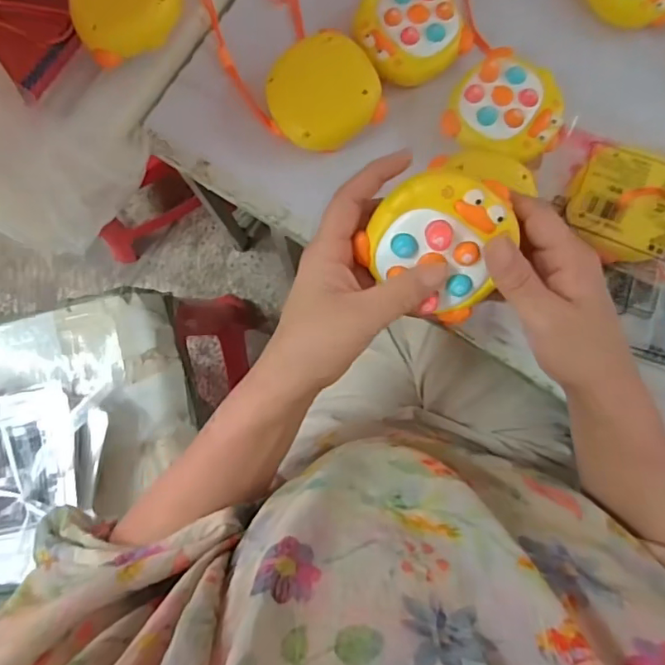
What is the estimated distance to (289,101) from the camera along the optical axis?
0.396 meters

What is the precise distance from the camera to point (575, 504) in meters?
0.335

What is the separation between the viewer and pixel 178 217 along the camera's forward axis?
1163 millimetres

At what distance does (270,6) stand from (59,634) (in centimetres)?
47.0

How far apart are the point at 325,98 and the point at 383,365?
0.846ft

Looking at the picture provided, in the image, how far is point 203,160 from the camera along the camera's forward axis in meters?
0.424

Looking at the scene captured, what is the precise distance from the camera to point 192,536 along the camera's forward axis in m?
0.331

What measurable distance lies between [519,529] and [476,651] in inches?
3.07

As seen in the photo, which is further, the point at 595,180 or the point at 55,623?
the point at 595,180

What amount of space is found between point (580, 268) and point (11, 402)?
546 mm

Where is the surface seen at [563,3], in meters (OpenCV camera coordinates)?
(0.202, -0.288, 0.438)

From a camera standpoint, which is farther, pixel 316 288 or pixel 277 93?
pixel 277 93

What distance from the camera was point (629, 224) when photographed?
0.379 m

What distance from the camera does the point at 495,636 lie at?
0.260 m

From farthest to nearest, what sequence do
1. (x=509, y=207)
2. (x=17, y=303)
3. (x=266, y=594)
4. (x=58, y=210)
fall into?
1. (x=17, y=303)
2. (x=58, y=210)
3. (x=509, y=207)
4. (x=266, y=594)

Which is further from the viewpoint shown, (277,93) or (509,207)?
(277,93)

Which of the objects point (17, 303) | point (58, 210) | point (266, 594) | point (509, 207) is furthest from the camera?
point (17, 303)

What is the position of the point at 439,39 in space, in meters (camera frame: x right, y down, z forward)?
(0.086, -0.234, 0.403)

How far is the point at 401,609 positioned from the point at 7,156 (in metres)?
0.346

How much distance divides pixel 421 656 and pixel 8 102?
0.389m

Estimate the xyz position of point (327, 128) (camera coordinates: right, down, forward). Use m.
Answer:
(-0.004, -0.160, 0.400)

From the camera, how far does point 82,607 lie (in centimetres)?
27.3

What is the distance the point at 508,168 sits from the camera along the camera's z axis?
1.257 ft
